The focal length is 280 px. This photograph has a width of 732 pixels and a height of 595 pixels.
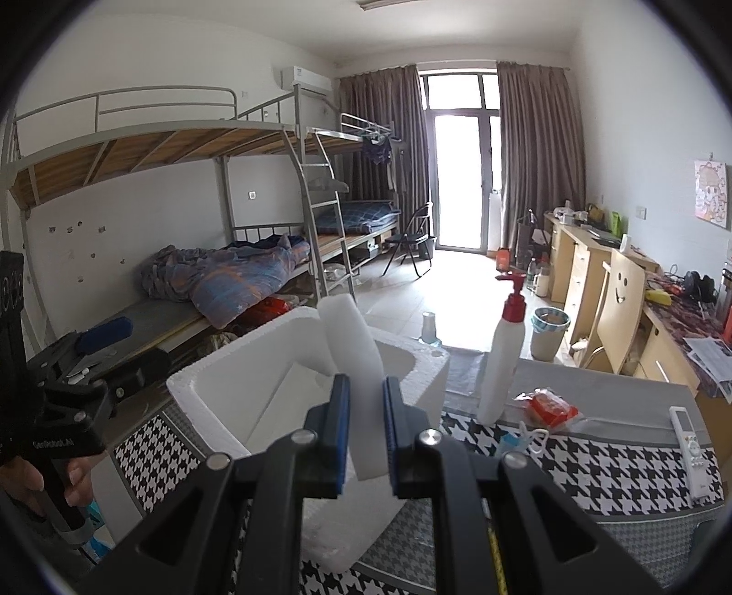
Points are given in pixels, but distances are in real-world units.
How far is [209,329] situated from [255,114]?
2.081m

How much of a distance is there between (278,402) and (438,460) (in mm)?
239

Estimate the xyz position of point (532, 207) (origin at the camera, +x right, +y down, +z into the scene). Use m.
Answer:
(2.074, -1.298, 2.888)

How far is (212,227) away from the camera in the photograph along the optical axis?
2.241 m

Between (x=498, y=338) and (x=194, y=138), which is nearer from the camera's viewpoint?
(x=498, y=338)

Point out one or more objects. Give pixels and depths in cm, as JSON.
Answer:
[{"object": "white foam sheet", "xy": [352, 348], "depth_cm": 12.8}, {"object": "foam box", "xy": [220, 394], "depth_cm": 22.4}]

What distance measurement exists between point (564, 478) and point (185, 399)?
39.7 centimetres

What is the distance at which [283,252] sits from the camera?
1.632 m

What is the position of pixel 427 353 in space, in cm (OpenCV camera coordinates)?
(4.8, 3.3, 21.8)

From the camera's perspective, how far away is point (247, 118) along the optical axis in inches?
72.52

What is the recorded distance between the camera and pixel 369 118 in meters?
3.289

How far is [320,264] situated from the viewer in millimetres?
1908

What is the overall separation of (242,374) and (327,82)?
4.186 metres

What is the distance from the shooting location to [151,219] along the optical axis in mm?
1649

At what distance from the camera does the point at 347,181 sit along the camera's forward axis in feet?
12.654

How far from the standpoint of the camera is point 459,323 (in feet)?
6.711

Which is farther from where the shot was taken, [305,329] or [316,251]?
[316,251]

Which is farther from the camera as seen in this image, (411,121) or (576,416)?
(411,121)
